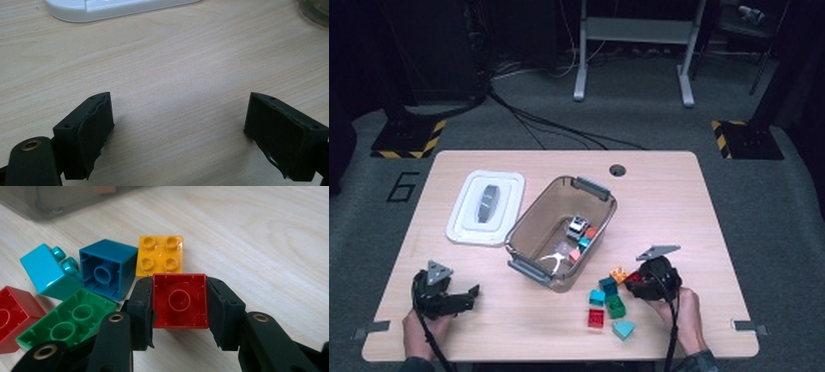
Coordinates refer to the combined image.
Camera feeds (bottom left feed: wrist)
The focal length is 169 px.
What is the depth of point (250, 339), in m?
0.06
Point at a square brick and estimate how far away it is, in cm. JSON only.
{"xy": [178, 301], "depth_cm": 9.4}
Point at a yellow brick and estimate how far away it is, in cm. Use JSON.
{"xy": [161, 256], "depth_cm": 11.6}
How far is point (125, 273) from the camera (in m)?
0.11
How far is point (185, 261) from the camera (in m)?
0.14
